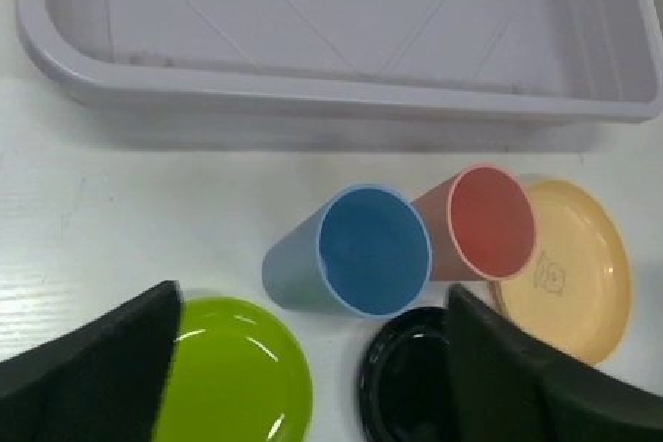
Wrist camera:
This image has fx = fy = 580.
<question>If a reach ended at the red cup located at (492, 221) instead of the blue cup located at (369, 248), which way must the arm go to fix it, right or left?</question>
<answer>left</answer>
<question>To swap the places of the blue cup located at (369, 248) and the red cup located at (492, 221), which way in the image must the red cup located at (492, 221) move, right or left?</question>
<answer>left</answer>
